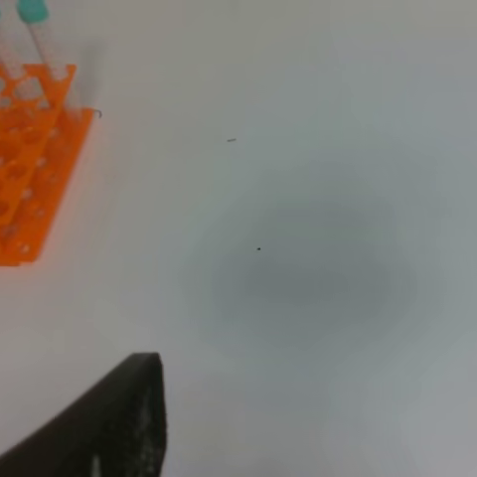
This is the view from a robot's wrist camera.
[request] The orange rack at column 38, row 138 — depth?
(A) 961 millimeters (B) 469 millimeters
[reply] B
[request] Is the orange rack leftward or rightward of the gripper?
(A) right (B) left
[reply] B
